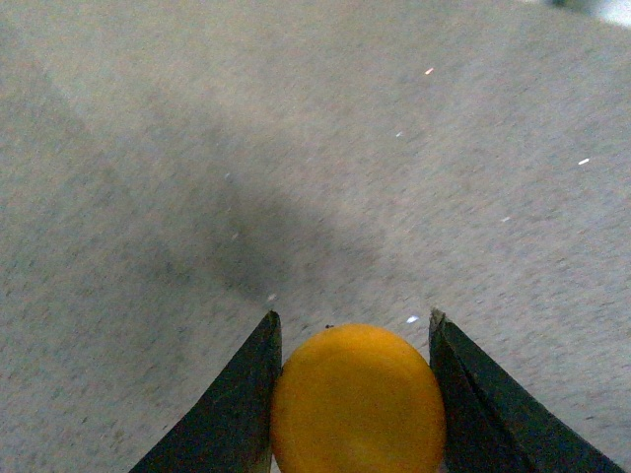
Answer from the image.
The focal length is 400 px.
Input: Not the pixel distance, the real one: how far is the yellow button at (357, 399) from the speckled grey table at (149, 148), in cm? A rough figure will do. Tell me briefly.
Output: approx 32 centimetres
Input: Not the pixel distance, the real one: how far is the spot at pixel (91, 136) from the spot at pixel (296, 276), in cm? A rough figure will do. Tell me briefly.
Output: approx 23 centimetres
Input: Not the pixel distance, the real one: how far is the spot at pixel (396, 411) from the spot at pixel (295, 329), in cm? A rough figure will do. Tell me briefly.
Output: approx 19 centimetres
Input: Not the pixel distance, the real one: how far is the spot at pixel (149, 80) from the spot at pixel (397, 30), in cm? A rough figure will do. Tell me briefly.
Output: approx 27 centimetres
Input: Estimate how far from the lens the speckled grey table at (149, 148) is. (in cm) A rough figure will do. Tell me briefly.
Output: Somewhere near 34 centimetres.
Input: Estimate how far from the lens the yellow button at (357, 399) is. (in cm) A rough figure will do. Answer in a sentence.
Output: I'd say 8 centimetres.
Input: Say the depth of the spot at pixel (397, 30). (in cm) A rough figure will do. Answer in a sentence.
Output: It's about 43 centimetres away.
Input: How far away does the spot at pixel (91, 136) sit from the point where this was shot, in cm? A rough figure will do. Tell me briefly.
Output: Close to 35 centimetres.
